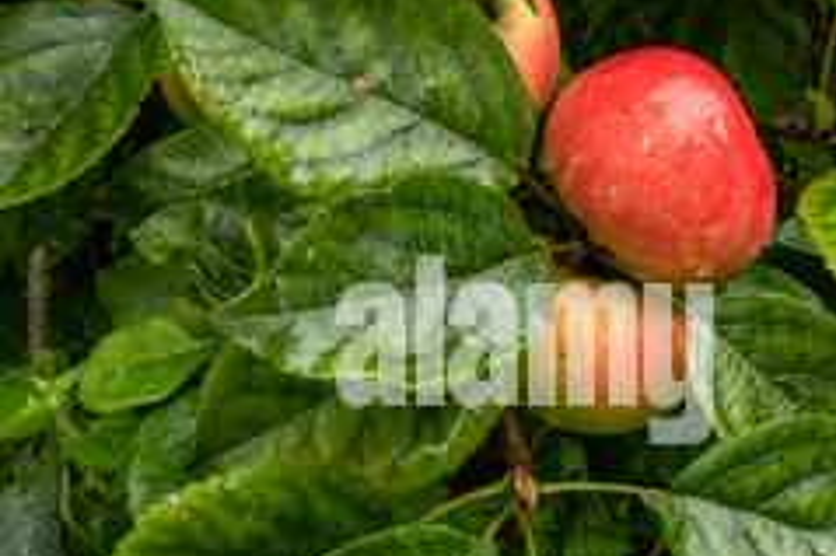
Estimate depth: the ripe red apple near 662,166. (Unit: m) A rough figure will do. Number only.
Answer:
0.46
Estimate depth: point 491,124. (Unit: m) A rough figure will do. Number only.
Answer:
0.46
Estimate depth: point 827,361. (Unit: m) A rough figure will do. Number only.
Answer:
0.48
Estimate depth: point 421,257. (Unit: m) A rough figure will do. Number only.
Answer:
0.43
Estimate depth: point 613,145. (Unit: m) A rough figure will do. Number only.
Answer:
0.46
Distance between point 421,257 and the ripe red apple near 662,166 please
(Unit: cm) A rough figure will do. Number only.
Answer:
7
